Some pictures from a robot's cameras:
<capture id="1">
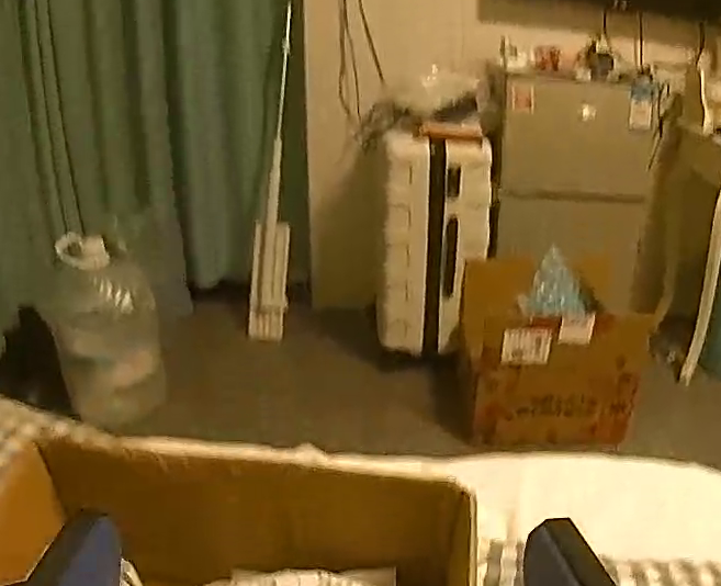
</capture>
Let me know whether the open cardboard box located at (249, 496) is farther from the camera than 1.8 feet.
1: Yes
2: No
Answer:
2
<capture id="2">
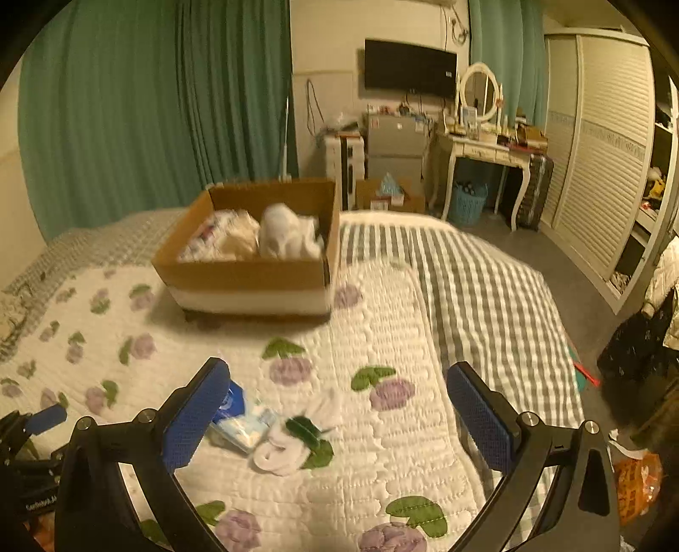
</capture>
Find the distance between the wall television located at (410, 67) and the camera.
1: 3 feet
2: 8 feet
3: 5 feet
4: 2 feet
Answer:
3
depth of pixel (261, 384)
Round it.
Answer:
1 foot
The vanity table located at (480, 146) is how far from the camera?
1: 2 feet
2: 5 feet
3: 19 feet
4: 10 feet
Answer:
2
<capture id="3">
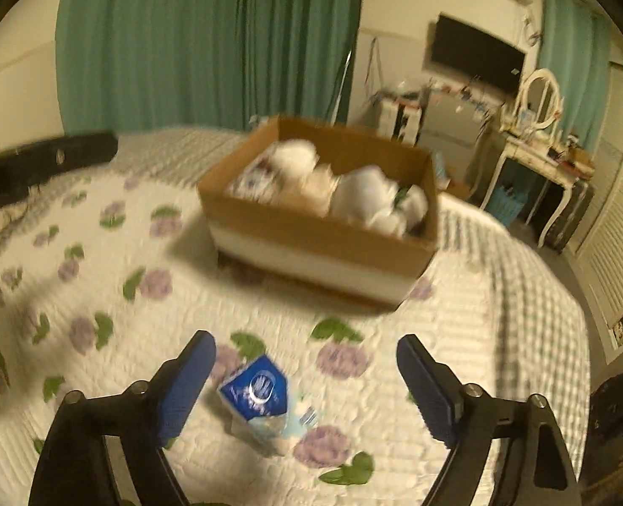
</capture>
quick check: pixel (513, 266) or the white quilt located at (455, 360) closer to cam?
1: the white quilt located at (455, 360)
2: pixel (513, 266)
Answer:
1
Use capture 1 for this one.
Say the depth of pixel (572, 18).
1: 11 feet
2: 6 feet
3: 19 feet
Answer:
2
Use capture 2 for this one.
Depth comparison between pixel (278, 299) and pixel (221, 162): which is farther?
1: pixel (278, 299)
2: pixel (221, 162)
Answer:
2
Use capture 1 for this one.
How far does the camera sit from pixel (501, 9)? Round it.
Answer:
6 feet
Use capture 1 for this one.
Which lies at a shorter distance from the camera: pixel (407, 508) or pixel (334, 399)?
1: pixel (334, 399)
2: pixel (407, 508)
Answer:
2
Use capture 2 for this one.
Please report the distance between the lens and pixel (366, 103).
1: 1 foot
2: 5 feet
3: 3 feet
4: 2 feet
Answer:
2
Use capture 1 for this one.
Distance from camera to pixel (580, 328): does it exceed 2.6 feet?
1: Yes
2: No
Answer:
1
